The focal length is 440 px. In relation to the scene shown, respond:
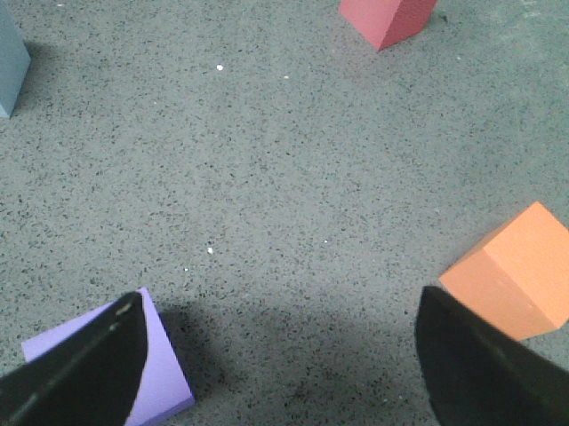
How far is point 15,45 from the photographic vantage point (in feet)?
1.07

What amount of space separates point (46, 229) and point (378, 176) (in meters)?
0.25

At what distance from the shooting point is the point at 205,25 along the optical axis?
0.40 meters

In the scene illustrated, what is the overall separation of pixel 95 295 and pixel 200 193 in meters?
0.10

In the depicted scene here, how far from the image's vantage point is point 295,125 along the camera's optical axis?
14.37 inches

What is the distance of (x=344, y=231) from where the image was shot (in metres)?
0.33

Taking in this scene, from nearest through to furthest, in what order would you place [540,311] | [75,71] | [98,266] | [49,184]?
[540,311], [98,266], [49,184], [75,71]

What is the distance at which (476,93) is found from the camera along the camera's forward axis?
415 mm

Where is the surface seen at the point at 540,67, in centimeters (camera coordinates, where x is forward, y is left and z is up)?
(44.7, -26.2, 13.8)

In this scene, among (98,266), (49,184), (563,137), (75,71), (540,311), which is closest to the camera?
(540,311)

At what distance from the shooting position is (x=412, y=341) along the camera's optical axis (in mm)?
296

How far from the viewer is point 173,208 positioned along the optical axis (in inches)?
12.37

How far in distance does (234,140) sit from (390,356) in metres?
0.20

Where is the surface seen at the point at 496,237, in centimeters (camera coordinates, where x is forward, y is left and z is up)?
(27.3, -13.3, -2.1)

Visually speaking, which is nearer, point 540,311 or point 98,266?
point 540,311

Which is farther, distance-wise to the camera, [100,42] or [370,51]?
[370,51]

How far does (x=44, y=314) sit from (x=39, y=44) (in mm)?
225

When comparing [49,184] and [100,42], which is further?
[100,42]

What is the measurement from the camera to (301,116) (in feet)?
1.21

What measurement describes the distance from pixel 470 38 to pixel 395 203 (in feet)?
0.73

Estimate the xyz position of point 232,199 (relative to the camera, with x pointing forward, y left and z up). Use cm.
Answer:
(32.5, 3.7, 0.3)

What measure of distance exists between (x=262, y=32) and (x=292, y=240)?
0.684 feet

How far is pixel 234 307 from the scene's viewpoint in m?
0.29
